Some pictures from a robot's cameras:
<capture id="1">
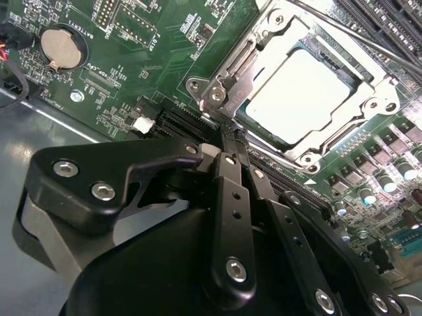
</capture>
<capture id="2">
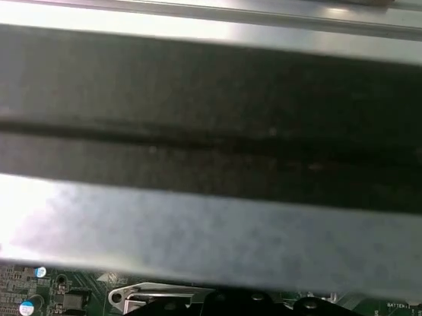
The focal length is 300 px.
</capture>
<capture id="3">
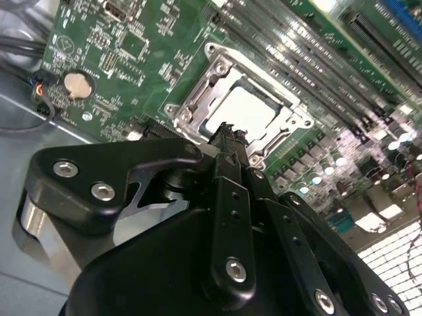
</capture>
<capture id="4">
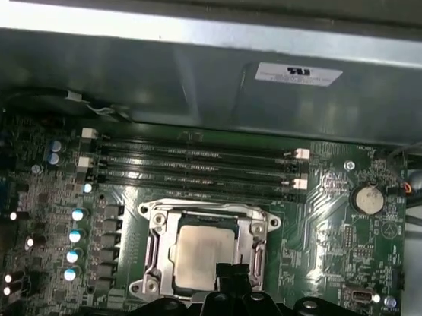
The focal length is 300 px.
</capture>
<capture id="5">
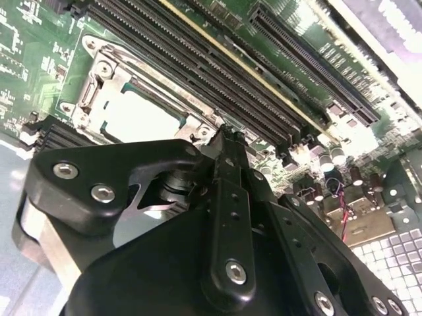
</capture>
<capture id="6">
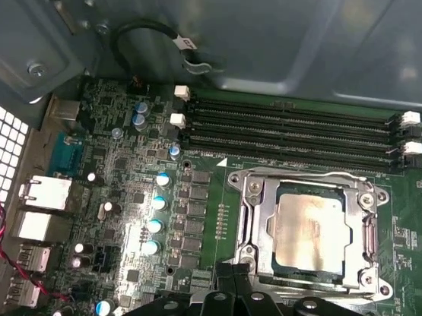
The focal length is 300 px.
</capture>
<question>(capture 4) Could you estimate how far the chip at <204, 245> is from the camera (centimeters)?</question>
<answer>about 20.7 cm</answer>
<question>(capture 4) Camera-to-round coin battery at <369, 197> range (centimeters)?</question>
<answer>about 21.2 cm</answer>
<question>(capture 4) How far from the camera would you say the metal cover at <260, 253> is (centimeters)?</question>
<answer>about 20.9 cm</answer>
